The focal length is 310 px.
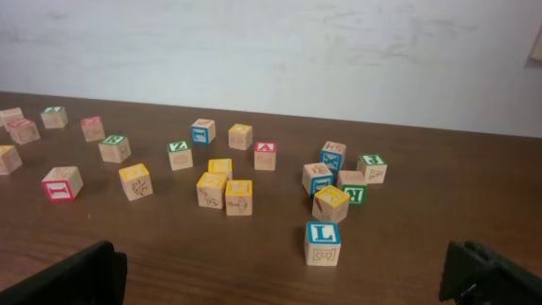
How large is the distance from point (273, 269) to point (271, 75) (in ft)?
1.299

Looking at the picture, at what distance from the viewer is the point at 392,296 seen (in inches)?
11.02

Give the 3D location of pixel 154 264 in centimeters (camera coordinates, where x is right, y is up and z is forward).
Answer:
(-11.5, -11.0, 30.3)

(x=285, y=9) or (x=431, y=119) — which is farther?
(x=431, y=119)

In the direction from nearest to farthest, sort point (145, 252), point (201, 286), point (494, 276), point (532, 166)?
1. point (494, 276)
2. point (201, 286)
3. point (145, 252)
4. point (532, 166)

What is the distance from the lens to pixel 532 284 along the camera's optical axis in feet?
0.207

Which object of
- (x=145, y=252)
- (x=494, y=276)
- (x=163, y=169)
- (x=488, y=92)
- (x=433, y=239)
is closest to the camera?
(x=494, y=276)

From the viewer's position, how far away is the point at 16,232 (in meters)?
0.334

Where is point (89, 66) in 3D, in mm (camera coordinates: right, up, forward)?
(-388, 185, 648)

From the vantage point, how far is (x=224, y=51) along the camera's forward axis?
1.931 ft

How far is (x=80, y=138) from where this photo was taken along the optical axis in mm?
526

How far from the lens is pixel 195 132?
51.2cm

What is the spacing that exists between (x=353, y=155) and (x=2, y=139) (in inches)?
23.27

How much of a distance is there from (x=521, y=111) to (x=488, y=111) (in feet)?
0.179

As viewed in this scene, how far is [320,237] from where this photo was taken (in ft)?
0.977

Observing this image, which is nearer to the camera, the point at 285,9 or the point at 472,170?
the point at 472,170

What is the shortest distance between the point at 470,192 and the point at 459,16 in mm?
286

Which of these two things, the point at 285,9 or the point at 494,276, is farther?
the point at 285,9

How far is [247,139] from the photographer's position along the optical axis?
0.502 metres

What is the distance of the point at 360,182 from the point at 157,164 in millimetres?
293

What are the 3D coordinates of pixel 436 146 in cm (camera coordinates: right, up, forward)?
(28.8, 1.0, 53.6)

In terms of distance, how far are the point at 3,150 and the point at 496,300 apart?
1.824 feet

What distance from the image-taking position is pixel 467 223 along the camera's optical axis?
368 mm
